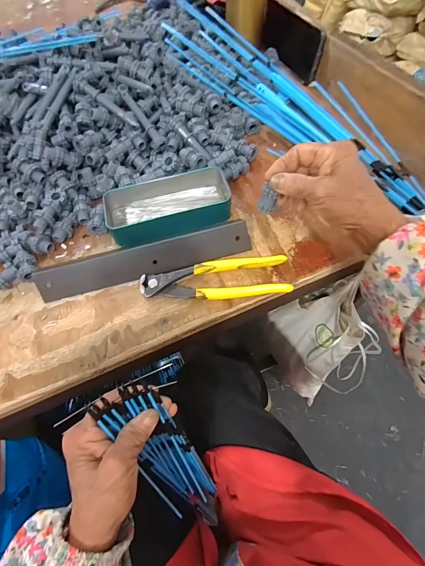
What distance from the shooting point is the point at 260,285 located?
0.328 m

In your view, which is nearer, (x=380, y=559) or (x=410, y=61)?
(x=380, y=559)

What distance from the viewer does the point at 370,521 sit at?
0.347m

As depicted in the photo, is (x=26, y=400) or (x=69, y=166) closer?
(x=26, y=400)

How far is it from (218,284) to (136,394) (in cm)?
14.6

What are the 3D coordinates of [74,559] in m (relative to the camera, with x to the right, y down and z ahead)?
(-0.102, 0.202, 0.206)

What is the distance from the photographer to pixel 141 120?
1.347 feet

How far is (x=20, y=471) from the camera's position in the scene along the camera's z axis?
0.542 metres

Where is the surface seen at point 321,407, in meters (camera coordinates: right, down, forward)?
(0.361, 0.413, 0.979)

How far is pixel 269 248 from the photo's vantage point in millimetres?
357

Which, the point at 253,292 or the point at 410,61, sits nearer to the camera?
the point at 253,292

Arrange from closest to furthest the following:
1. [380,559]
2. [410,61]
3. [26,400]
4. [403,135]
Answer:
[26,400], [380,559], [403,135], [410,61]

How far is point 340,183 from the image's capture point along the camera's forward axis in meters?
0.265

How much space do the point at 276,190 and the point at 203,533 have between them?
0.434 meters

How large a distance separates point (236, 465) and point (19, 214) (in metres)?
0.422

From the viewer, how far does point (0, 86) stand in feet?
1.359

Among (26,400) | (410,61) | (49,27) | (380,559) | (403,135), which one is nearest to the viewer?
(26,400)

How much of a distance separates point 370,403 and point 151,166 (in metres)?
0.993

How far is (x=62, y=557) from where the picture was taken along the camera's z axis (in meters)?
0.208

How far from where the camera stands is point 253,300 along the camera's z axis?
32.5 centimetres

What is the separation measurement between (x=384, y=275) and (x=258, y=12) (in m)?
0.510

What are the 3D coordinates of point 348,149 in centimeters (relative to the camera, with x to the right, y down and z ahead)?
(12.3, -12.3, 27.3)

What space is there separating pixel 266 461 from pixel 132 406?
0.663 feet
